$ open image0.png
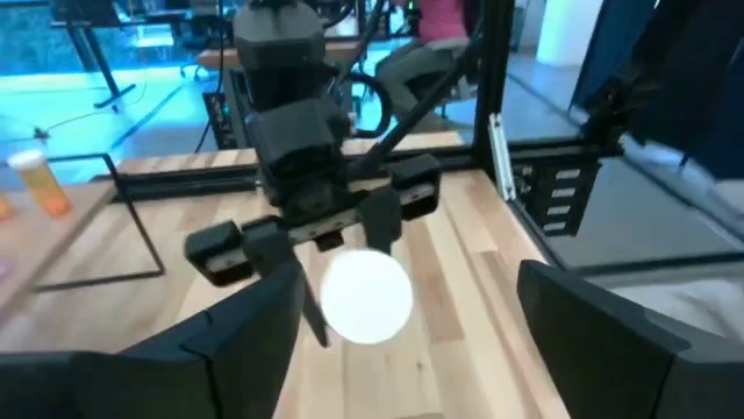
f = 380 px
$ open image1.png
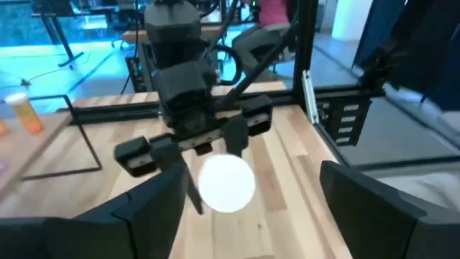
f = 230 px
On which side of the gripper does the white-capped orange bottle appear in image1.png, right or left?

Left.

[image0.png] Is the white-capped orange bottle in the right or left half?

Left.

